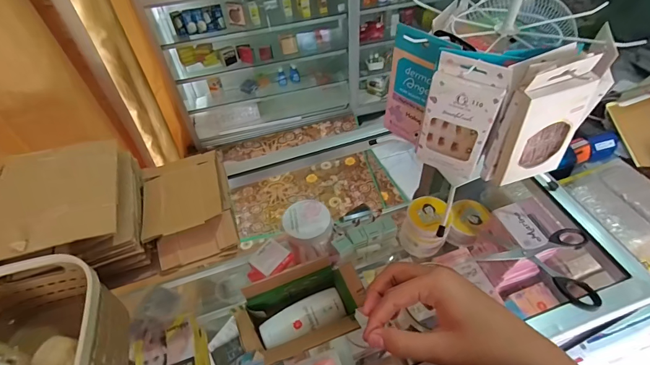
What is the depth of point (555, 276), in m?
0.434
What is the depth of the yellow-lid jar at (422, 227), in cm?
68.8
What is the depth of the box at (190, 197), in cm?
45.7
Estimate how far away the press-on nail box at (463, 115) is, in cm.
38.3
